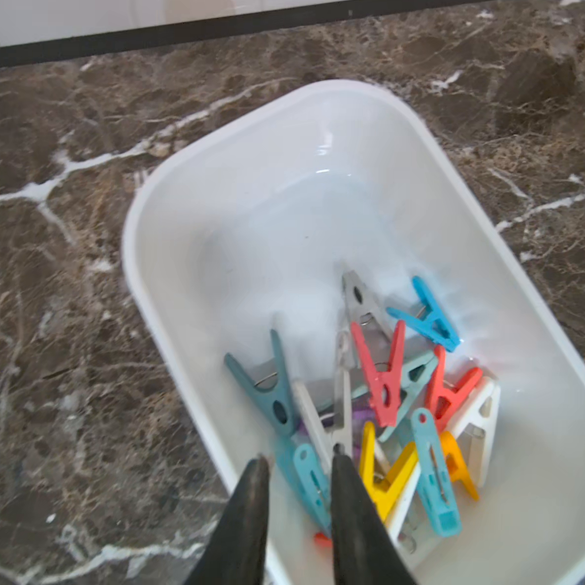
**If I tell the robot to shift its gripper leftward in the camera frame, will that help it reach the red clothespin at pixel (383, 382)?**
no

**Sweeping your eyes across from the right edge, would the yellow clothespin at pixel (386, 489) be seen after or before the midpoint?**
before

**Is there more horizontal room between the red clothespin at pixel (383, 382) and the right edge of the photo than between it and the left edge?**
no

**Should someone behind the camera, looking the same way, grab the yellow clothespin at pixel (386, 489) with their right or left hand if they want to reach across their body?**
left

